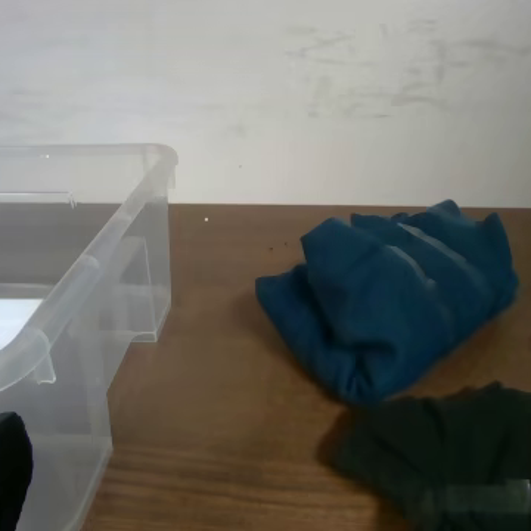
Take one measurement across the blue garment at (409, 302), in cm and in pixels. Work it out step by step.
Real span ≈ 11.3 cm
Opposite edges: (342, 221), (448, 350)
Span in pixels = √((448 - 342)² + (350 - 221)²) = 167 px
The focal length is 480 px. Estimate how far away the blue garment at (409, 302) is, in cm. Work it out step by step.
Depth = focal length · real span / span in pixels = 480 · 11.3 / 167 = 32.5 cm
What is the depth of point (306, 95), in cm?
55.3
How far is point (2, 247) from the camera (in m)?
0.462
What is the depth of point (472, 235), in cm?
39.5
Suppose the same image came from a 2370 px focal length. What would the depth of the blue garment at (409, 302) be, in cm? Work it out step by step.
Depth = focal length · real span / span in pixels = 2370 · 11.3 / 167 = 160.4 cm
